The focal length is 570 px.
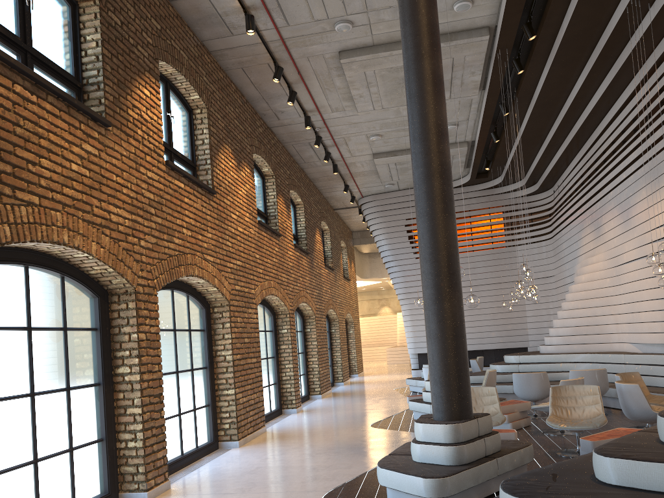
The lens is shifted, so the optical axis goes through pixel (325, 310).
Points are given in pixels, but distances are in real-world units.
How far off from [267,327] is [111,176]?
6658mm

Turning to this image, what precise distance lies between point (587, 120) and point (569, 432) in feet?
21.2

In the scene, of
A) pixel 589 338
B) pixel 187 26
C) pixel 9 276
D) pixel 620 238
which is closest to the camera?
pixel 9 276

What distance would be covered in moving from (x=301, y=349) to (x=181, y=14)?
8915mm

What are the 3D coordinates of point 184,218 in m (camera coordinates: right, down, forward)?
(-1.83, -1.21, 7.44)

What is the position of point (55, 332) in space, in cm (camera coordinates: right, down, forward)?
(-250, 20, 529)

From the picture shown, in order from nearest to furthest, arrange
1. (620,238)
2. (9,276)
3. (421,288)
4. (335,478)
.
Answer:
(9,276), (335,478), (620,238), (421,288)

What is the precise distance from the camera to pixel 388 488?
5231 mm

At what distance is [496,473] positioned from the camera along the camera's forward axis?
17.0 ft

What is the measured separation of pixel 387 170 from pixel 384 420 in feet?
25.3

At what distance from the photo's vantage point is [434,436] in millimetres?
5152

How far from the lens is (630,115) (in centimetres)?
969

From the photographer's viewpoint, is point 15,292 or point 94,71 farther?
point 94,71

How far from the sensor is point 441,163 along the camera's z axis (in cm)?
537

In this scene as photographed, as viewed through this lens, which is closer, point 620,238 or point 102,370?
point 102,370

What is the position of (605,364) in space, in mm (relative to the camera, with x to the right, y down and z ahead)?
(5183, 995, 10560)

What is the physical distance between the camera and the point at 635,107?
960 centimetres

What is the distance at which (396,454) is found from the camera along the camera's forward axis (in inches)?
224

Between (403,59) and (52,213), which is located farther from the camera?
(403,59)

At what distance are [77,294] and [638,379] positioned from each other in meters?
7.43

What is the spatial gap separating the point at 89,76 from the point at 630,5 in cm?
678

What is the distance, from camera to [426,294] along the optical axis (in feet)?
17.7

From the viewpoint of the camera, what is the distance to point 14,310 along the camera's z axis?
4791 mm
